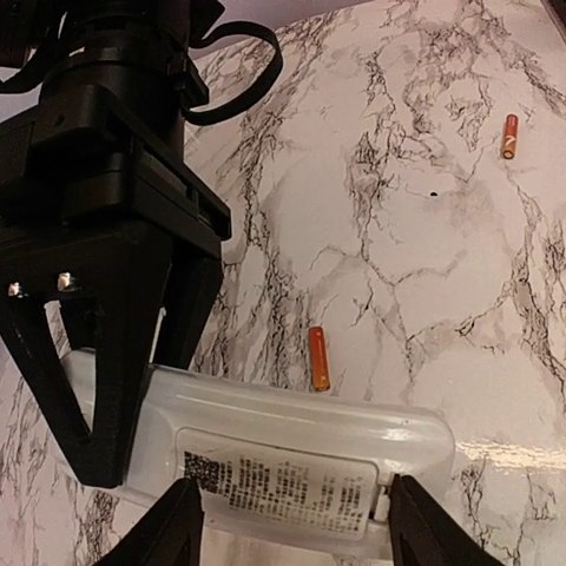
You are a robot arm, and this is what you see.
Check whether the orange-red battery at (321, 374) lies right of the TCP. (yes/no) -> yes
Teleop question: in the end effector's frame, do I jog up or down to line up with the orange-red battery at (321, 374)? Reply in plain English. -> For pointing at the orange-red battery at (321, 374), the required vertical shift in the tool frame is down.
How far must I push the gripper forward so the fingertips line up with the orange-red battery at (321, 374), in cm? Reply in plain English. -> The approach depth from the fingertips to the orange-red battery at (321, 374) is about 14.6 cm.
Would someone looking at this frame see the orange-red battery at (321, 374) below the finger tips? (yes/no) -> No.
